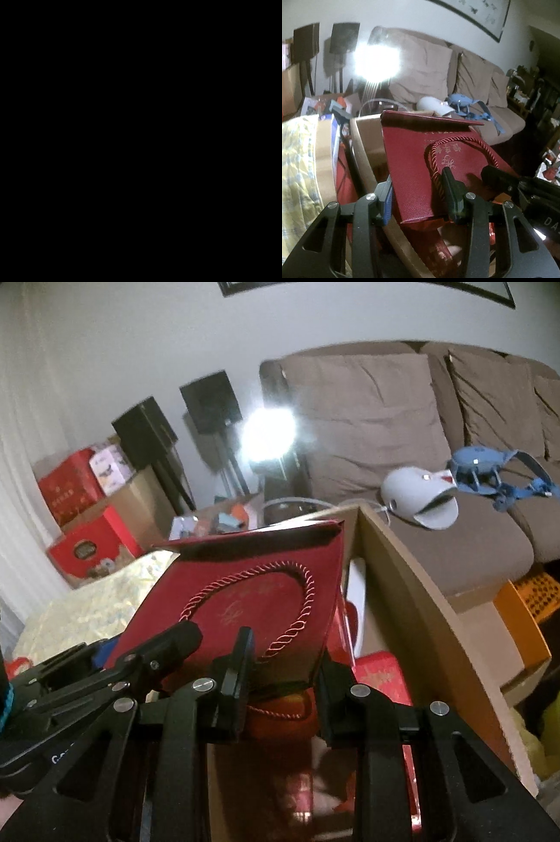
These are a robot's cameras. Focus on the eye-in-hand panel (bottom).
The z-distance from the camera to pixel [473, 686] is 13.6 cm.
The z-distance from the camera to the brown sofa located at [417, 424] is 72.1 cm.
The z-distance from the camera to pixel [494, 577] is 47.7 cm.
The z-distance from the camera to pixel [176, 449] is 104.9 cm.
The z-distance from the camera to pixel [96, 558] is 76.4 cm.
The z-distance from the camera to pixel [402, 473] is 63.0 cm.
